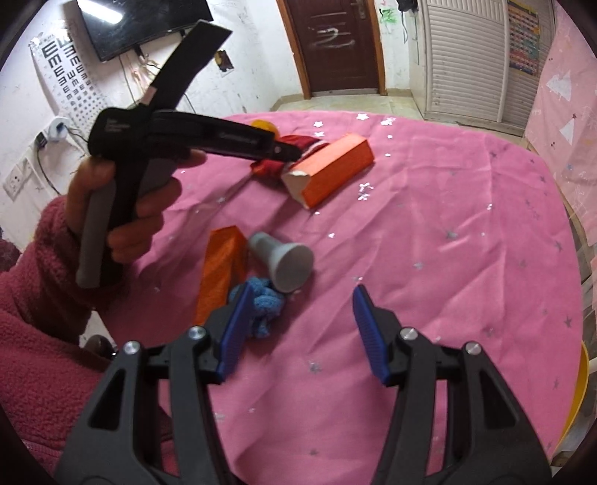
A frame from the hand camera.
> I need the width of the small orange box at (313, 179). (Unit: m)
It's about 0.039 meters across.
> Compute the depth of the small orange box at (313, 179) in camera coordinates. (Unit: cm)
That's 18.7 centimeters.
